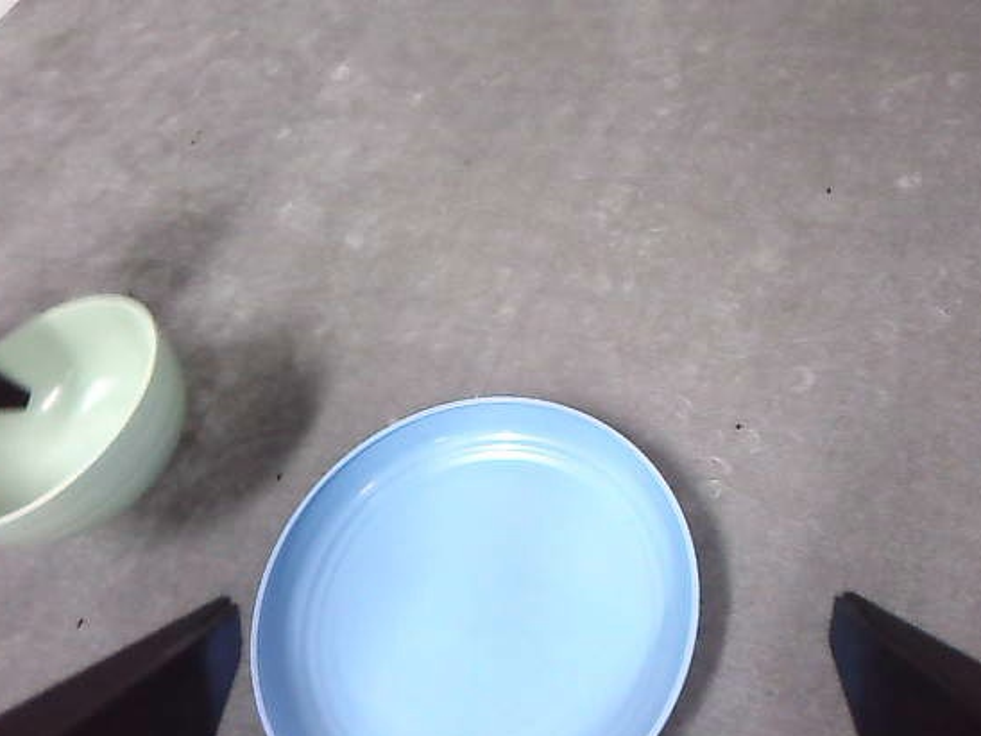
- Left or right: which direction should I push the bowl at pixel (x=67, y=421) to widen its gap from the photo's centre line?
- Left.
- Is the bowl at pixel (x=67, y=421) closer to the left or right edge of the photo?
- Left.
